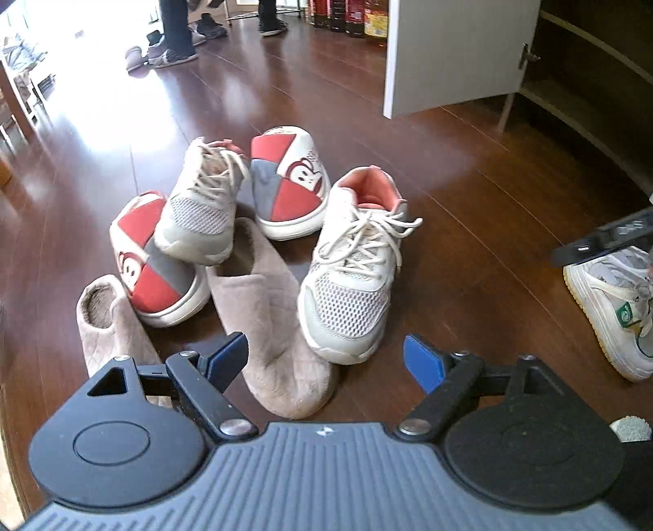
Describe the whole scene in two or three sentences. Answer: Several shoes, including white sneakers, beige slippers and a red, white and grey pair with a cartoon face, are heaped together on a reddish-brown wood floor. A cabinet with an open white door stands at the upper right, and people's legs and some bottles are visible in the background. A black and grey gripper with blue tips reaches in from the bottom, and part of another gripper and another white sneaker appear at the right.
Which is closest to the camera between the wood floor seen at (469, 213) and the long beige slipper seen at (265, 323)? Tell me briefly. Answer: The long beige slipper is the nearer one.
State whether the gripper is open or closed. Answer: It is open.
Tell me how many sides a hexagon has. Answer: A hexagon has six sides.
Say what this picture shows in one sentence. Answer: A gripper is held over a pile of sneakers and slippers on a dark, shiny wood floor, with an open cabinet nearby.
